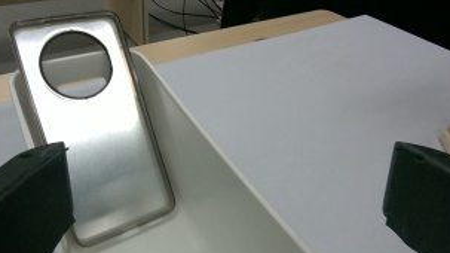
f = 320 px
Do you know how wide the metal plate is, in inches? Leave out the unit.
3.0
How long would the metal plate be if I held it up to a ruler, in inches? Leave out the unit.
6.4
